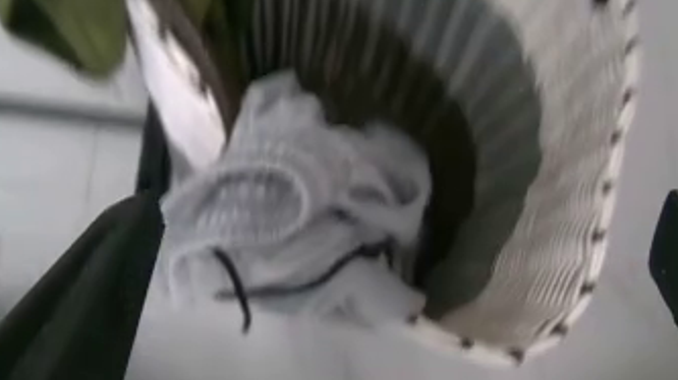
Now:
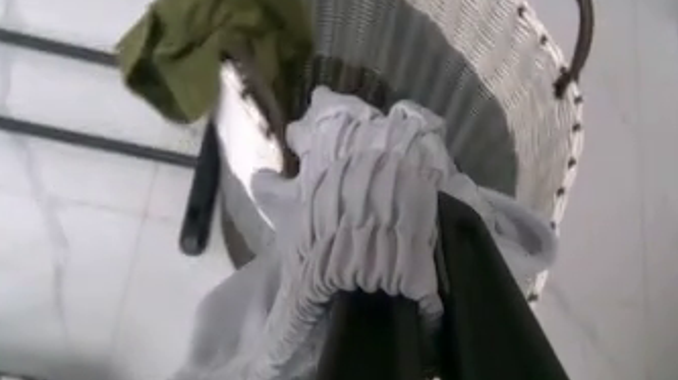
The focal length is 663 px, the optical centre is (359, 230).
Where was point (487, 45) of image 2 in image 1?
out of view
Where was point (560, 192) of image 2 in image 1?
[615, 137]
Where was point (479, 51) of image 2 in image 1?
out of view
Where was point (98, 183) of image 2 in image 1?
[28, 157]
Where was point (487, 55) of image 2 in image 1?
out of view
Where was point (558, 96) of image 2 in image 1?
[599, 5]
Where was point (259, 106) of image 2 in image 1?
[184, 48]
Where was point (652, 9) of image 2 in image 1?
out of view
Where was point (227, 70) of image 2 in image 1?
out of view
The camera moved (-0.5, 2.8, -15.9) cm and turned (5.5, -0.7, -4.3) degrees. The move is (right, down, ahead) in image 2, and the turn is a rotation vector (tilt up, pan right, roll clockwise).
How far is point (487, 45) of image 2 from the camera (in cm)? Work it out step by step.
Same point in image 1: out of view, so can't triangulate
Estimated depth ~ 74.8 cm
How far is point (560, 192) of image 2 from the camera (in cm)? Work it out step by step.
Same point in image 1: (615, 137)
Lens distortion: small
With the camera's turn undone = (615, 137) rotated by (-5.5, 0.7, 4.3) degrees = (626, 221)
Parallax in x = 626 - 560 = 66 px
Pixels from centre = 626 - 359 = 267 px
Depth = (focal length * move right - pixels from centre * move ahead) / parallax = (663 * (-0.5) - 267 * (-15.9)) / 66 = (-331.5 - (-4245.3)) / 66 = 3913.8 / 66 = 59.3 cm
